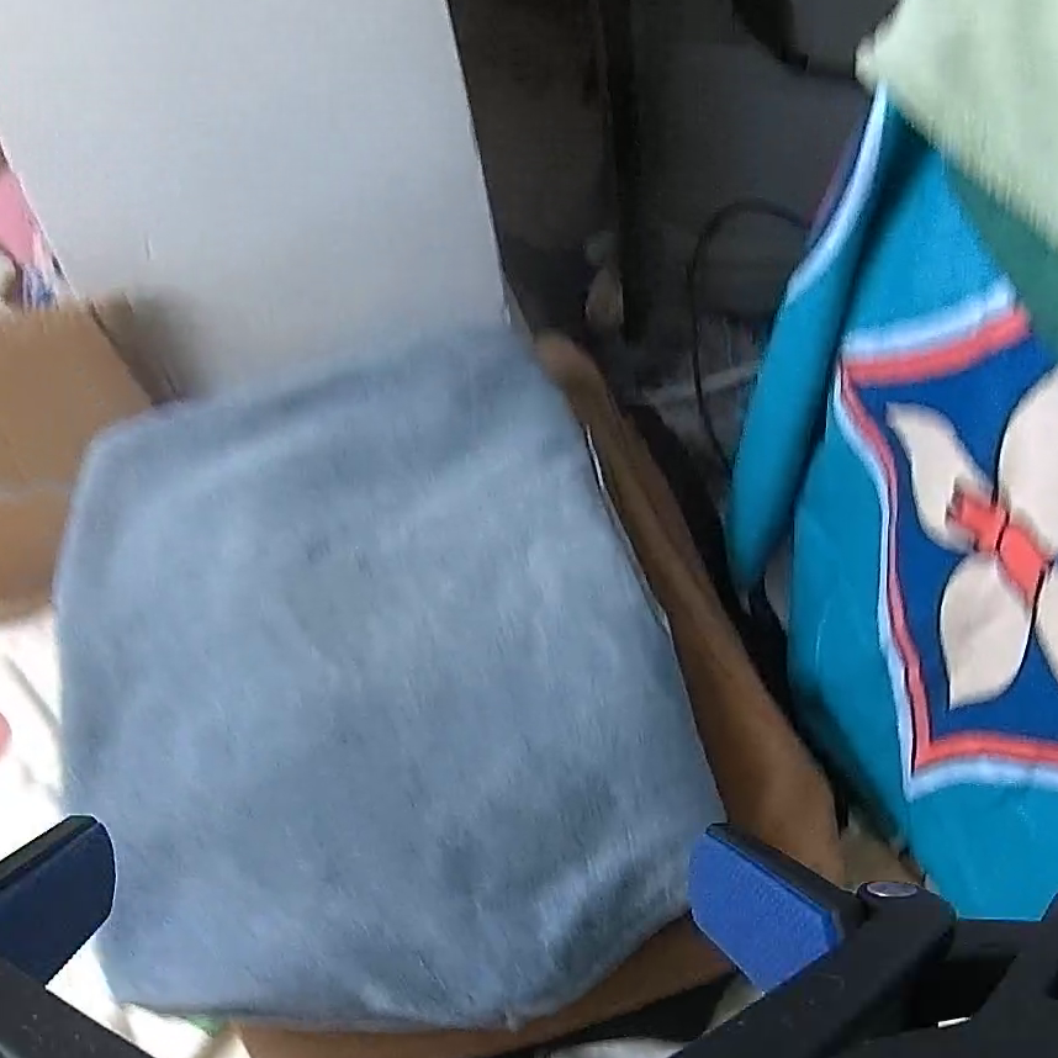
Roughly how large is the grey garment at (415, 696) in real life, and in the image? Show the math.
Real span ≈ 24.5 cm
Endpoints: (65, 790), (664, 631)
Span in the image = √((664 - 65)² + (790 - 631)²) = 620 px
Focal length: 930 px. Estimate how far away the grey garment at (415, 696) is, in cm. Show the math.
Depth = focal length × real span / span in the image = 930 × 24.5 / 620 = 36.8 cm
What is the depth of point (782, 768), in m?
0.344
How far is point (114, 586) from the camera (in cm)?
39.3
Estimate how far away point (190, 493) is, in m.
0.407
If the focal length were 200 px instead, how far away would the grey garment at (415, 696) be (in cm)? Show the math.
Depth = focal length × real span / span in the image = 200 × 24.5 / 620 = 7.9 cm
